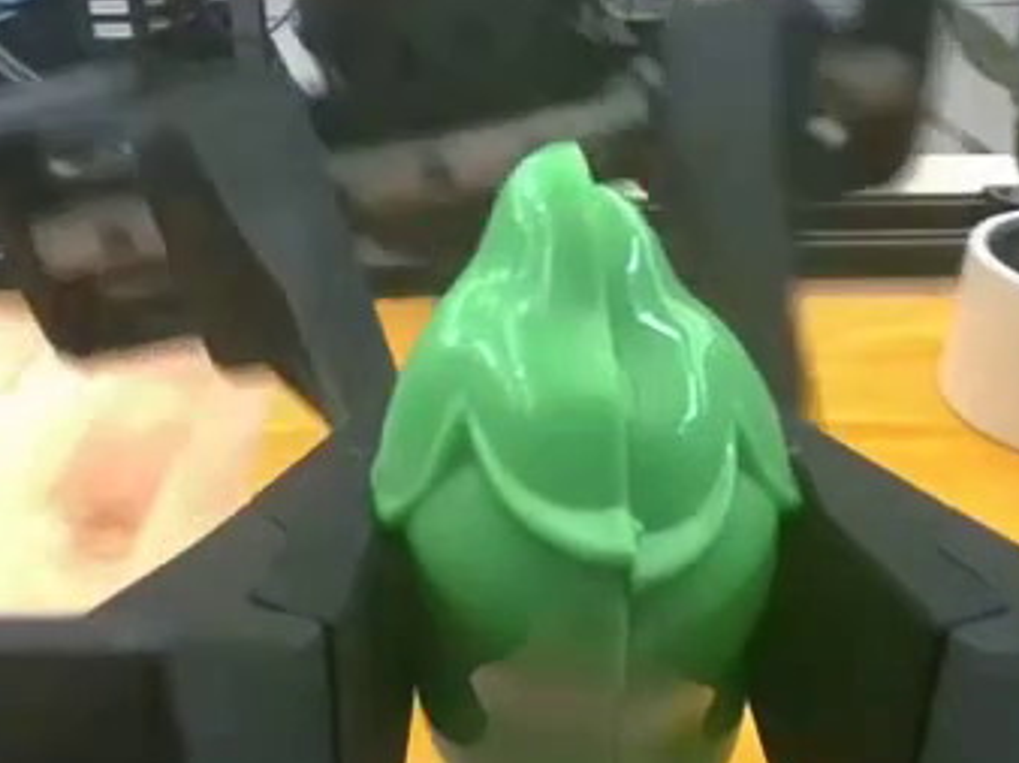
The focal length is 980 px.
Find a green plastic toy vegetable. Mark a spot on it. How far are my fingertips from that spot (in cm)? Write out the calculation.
Where the fingertips would meet: pixel (569, 449), depth ≈ 10.9 cm
Green plastic toy vegetable: pixel (583, 478), depth ≈ 6.9 cm
Ahead = object depth - fingertip depth = 6.9 - 10.9 = -4.0 cm
Right of the fingertips ≈ -0.3 cm
Down from the fingertips ≈ -0.5 cm
Distance = √(ahead² + right² + down²) = √((-4.0)² + (-0.3)² + (-0.5)²) = 4.0 cm
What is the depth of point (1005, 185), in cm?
59.9
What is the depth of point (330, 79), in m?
0.187
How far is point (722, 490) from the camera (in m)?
0.073
